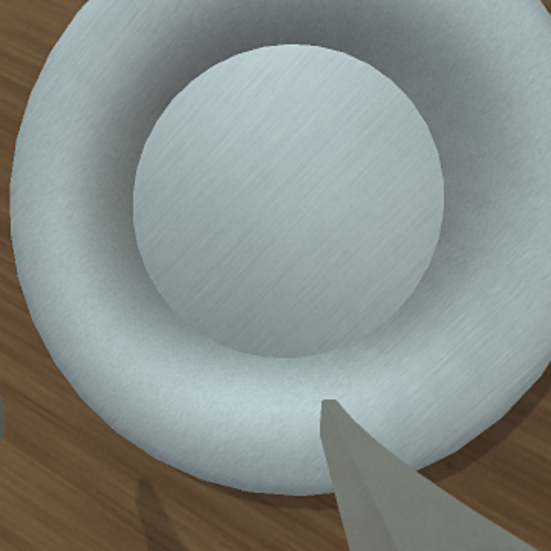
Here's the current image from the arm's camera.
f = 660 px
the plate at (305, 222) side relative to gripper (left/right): Right.
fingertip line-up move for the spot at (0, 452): 5.2 cm left, then 4.3 cm down.
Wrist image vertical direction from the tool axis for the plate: Up.
